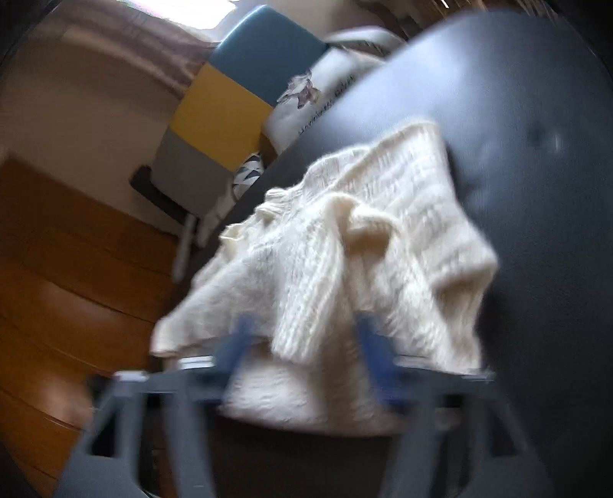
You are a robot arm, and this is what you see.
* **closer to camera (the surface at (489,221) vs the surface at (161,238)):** surface at (489,221)
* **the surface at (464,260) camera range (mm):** 99
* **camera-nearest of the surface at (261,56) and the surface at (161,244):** surface at (261,56)
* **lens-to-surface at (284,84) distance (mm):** 780
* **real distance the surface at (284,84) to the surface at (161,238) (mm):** 1378
